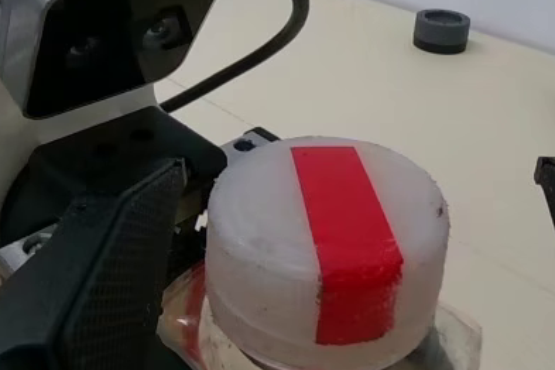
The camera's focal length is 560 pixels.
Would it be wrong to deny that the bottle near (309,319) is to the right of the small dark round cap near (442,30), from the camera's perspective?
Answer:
No
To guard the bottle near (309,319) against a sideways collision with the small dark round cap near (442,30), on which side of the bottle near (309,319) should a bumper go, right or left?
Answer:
Right
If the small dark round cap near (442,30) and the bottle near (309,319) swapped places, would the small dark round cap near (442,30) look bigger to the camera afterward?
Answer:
Yes
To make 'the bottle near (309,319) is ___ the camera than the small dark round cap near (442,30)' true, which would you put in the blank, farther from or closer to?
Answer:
Closer to
